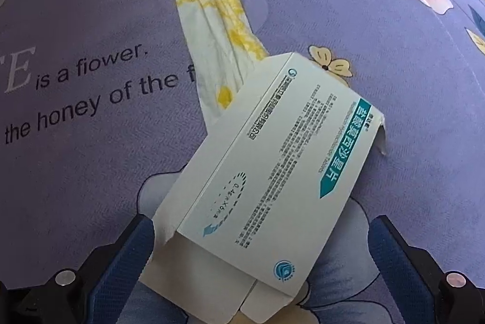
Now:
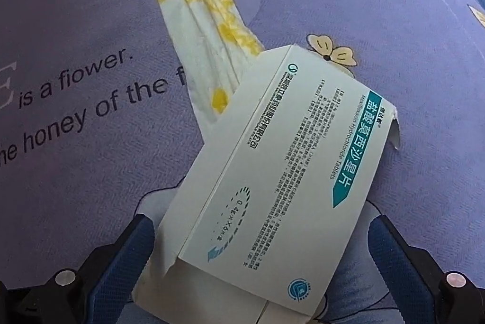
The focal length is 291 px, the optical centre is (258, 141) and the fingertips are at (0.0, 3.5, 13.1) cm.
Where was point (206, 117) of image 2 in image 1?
[211, 111]
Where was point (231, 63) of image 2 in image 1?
[237, 65]
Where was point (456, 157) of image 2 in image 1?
[440, 167]
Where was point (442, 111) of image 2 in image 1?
[429, 123]
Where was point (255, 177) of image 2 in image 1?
[251, 165]
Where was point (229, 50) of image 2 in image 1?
[236, 54]
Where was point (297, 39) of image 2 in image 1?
[299, 49]
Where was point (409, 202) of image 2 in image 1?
[392, 204]
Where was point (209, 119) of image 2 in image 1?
[214, 113]
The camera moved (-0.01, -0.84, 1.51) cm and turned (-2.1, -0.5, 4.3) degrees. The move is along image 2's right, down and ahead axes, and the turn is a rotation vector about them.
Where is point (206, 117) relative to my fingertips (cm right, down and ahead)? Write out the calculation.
Same point in image 1: (211, 111)
Lens distortion: small
With the camera's turn undone = (211, 111) rotated by (2.1, 0.5, -4.3) degrees = (211, 104)
Parallax in y = 104 − 117 = -13 px
Pixels from centre = 104 − 141 = -37 px
Depth = (focal length × move down − pixels from centre × move ahead) ÷ parallax = (291 × (-0.84) − (-37) × 1.51) ÷ (-13) = (-244.44 − (-55.87)) ÷ (-13) = -188.57 ÷ (-13) = 14.5 cm
Right of the camera = (x − centre x) × depth ÷ focal length = (206 − 258) × 14.5 ÷ 291 = -2.6 cm
Down from the camera = (y − centre y) × depth ÷ focal length = (117 − 141) × 14.5 ÷ 291 = -1.2 cm
Offset = (right, down, depth) − fingertips = (-2.6, -1.2, 14.5) − (0.0, 3.5, 13.1) = (-2.6, -4.7, 1.4) cm
Between the fingers? no
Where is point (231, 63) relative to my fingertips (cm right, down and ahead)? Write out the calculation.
Same point in image 1: (237, 65)
Lens distortion: small
With the camera's turn undone = (237, 65) rotated by (2.1, 0.5, -4.3) degrees = (233, 55)
Parallax in y = 55 − 63 = -8 px, too small to triangulate
Depth by eye ≈ 15.1 cm
Right of the camera ≈ -1.5 cm
Down from the camera ≈ -4.2 cm
Offset = (right, down, depth) − fingertips = (-1.5, -4.2, 15.1) − (0.0, 3.5, 13.1) = (-1.5, -7.7, 2.0) cm
Between the fingers? no
